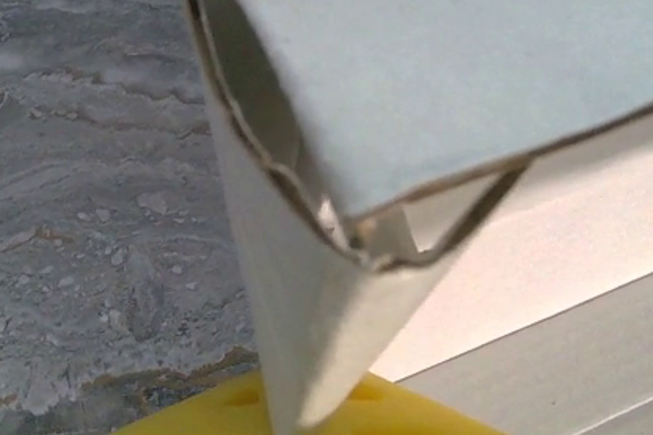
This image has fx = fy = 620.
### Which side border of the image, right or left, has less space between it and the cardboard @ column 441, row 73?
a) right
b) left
a

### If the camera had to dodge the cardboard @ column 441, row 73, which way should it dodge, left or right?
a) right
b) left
b

